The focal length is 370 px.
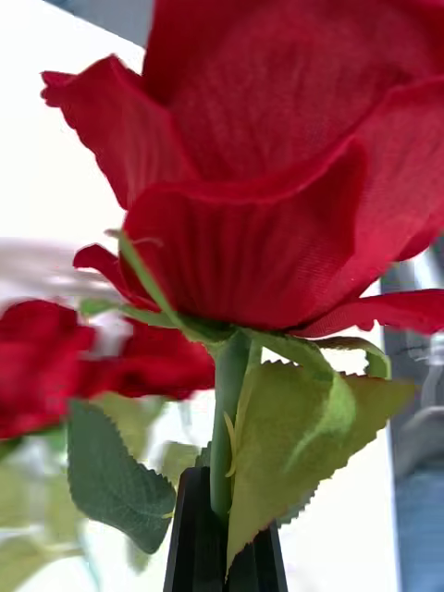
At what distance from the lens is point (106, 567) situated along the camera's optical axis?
0.791 ft

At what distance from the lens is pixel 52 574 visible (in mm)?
224

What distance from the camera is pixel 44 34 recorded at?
271 mm

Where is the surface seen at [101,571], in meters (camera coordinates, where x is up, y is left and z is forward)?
(-0.182, 0.077, 0.239)

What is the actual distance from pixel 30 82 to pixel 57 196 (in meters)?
0.085

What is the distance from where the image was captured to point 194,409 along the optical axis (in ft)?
0.963

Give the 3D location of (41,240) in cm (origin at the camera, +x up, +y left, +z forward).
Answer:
(3.9, 12.1, 24.9)

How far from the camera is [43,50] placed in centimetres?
26.8

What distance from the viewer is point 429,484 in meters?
0.906

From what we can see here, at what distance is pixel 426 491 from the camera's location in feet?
2.918

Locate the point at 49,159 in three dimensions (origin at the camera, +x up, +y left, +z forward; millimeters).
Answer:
(99, 121, 260)

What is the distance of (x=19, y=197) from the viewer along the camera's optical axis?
245mm

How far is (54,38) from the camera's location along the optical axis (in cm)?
27.5

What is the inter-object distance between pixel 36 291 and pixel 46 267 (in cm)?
1.8
